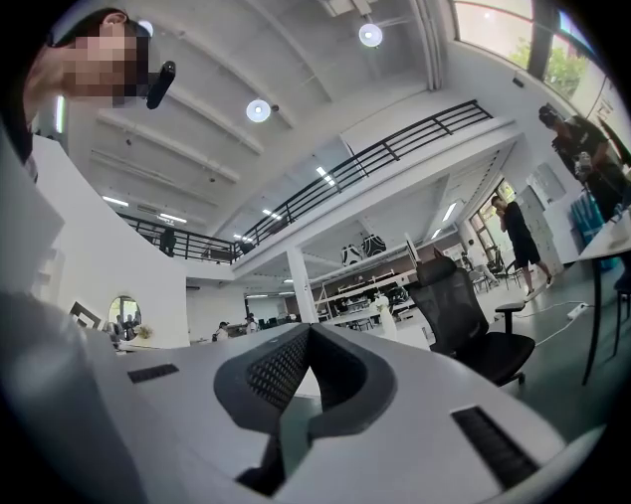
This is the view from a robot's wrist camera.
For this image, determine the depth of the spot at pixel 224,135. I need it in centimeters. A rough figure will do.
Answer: Looks like 372 cm.
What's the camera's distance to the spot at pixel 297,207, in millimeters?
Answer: 3762 mm, roughly.
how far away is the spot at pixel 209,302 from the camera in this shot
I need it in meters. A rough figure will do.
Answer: Around 4.32 m.
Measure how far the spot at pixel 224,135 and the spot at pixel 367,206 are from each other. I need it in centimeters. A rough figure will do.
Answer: My estimate is 514 cm.
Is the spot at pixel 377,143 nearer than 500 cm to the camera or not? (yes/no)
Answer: Yes.
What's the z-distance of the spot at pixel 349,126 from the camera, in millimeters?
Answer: Roughly 3037 mm.
